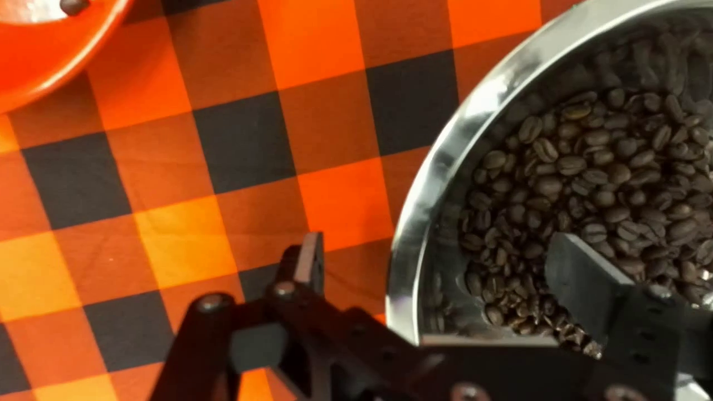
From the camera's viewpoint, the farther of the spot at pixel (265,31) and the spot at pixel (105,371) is the spot at pixel (105,371).
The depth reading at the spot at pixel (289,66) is 18.7 centimeters.
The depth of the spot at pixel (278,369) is 11.5 centimeters.
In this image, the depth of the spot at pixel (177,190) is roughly 20.0 centimeters.
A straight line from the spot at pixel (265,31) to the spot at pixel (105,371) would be 19.8 centimeters long.
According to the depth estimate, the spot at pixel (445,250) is 20.3 centimeters from the camera.
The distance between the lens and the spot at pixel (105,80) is 18.6 centimeters.
